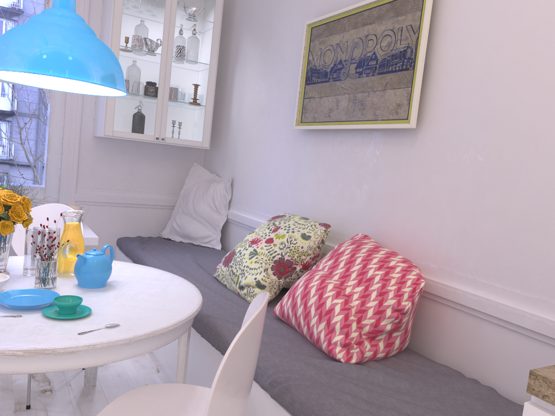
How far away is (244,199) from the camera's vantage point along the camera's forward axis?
11.7 feet

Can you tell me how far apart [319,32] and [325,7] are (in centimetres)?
20

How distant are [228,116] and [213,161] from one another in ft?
1.41

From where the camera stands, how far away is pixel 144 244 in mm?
3585

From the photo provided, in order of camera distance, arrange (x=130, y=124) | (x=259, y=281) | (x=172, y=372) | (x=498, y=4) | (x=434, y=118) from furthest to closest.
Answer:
(x=130, y=124), (x=172, y=372), (x=259, y=281), (x=434, y=118), (x=498, y=4)

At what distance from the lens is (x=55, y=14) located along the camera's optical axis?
1.92m

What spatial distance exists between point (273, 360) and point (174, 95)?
8.24ft

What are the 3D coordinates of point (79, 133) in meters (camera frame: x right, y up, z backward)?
(-1.53, 0.58, -3.72)

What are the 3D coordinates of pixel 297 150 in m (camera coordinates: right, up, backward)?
(0.12, 0.35, -2.97)

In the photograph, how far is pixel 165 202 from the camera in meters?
4.13

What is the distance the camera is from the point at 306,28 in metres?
2.83

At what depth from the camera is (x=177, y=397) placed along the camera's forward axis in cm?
147

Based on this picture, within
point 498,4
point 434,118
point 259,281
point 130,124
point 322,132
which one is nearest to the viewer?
point 498,4

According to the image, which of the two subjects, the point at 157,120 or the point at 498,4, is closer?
the point at 498,4

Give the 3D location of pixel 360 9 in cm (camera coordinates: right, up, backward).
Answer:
(42, 99, -241)

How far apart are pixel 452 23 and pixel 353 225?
3.41 feet

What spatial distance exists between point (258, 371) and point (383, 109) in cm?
129

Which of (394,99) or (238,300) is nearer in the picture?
(394,99)

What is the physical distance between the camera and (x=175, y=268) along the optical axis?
2.92 meters

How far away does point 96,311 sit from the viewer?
5.25 ft

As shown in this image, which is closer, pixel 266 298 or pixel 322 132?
pixel 266 298

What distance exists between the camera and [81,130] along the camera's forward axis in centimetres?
374

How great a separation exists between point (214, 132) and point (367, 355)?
109 inches
